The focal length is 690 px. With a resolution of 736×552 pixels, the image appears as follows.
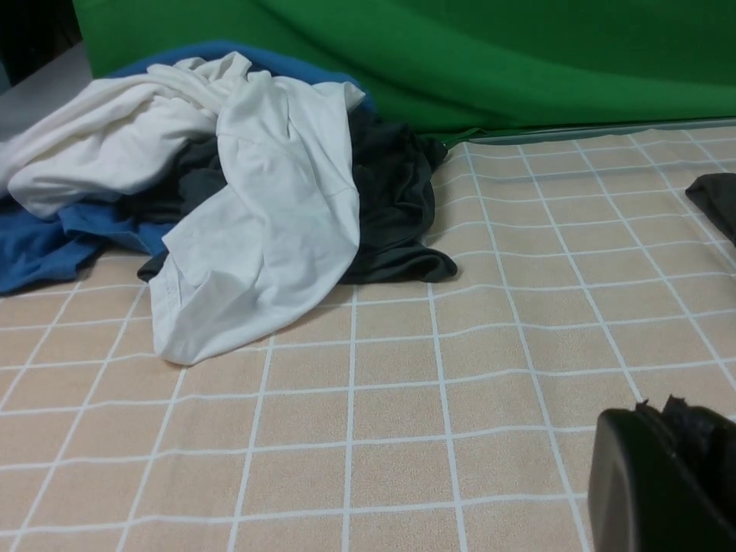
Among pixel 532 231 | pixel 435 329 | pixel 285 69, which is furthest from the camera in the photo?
pixel 285 69

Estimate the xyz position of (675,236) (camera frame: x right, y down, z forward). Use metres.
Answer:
(0.204, -0.026, 0.456)

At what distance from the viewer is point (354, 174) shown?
48.3 centimetres

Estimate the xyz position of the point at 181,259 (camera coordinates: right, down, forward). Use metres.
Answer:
(-0.119, -0.010, 0.445)

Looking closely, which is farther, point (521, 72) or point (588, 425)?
point (521, 72)

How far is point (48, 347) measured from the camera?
0.416m

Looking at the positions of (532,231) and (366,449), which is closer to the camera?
(366,449)

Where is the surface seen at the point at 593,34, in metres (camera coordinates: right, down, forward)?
(0.194, -0.208, 0.598)

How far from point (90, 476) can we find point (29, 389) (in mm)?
87

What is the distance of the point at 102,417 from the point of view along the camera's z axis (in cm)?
35.9

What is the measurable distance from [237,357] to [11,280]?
191 mm

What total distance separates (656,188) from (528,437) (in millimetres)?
279

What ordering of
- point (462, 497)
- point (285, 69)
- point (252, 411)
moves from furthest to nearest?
point (285, 69) > point (252, 411) > point (462, 497)

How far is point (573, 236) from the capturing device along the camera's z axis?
18.44 inches

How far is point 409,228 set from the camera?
0.482m

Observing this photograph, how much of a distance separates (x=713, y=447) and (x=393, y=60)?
21.82 inches

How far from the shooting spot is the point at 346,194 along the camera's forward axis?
0.467 m

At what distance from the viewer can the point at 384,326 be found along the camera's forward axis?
0.401m

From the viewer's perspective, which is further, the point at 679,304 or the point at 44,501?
the point at 679,304

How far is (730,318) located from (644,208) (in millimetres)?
135

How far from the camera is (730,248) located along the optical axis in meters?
0.437

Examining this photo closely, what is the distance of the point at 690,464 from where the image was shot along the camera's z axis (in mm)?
96
